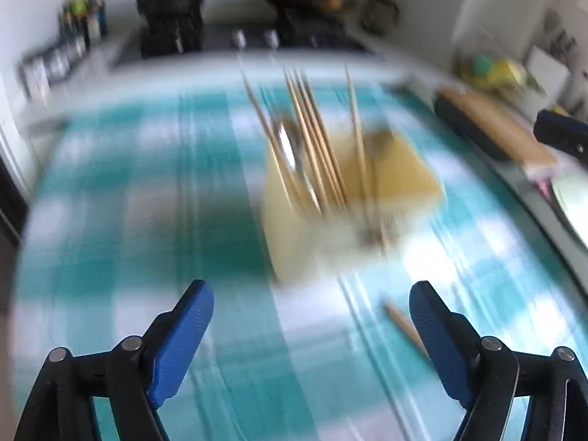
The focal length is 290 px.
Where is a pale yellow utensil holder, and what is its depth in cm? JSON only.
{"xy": [339, 240], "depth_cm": 24.8}
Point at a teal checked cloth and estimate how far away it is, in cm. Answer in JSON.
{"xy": [305, 400], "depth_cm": 23.1}
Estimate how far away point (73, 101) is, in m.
0.435
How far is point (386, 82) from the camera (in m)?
0.725
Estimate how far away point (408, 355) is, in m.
0.274
